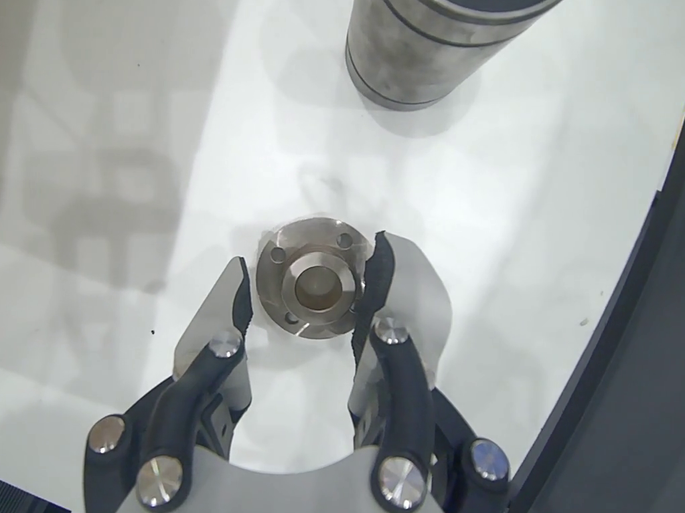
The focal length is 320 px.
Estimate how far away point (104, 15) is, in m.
0.136
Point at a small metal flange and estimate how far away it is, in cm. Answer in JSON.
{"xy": [310, 267], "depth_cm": 12.5}
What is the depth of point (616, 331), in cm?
34.3
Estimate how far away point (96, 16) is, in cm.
13.7
